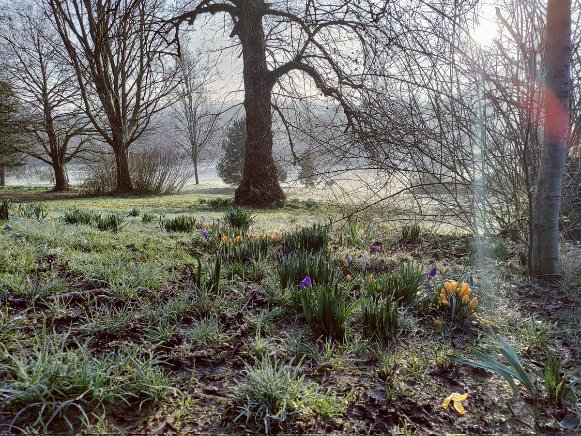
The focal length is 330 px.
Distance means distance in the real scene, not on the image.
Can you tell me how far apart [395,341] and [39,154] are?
2225cm

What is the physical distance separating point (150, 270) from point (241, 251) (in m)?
0.84

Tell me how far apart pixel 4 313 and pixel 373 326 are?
2135 millimetres

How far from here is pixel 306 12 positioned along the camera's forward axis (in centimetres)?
231

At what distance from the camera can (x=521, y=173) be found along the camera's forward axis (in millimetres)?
4133

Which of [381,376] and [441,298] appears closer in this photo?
[381,376]

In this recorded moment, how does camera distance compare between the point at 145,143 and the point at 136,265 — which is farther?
the point at 145,143

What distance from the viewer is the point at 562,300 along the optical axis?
281 cm

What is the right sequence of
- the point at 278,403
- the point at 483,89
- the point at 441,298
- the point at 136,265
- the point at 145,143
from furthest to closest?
the point at 145,143 → the point at 483,89 → the point at 136,265 → the point at 441,298 → the point at 278,403

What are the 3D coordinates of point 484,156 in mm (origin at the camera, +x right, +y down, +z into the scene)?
(2234, -707, 3809)

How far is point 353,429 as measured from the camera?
4.17 feet

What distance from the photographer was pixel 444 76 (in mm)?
3299

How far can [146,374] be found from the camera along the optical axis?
141 cm

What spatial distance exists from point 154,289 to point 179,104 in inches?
1127

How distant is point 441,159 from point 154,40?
9.93ft

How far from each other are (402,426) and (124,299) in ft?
5.78

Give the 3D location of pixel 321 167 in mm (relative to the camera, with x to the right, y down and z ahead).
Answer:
(374, -602, 3965)

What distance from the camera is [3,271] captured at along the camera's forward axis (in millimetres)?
2385

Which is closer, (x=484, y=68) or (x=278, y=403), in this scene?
(x=278, y=403)

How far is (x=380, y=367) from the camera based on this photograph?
1659 mm

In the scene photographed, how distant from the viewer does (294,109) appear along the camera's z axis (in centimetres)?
407

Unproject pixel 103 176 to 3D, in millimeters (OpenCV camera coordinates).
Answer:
(-8542, -1901, 15125)

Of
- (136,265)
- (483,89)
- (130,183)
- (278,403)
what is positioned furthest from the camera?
(130,183)
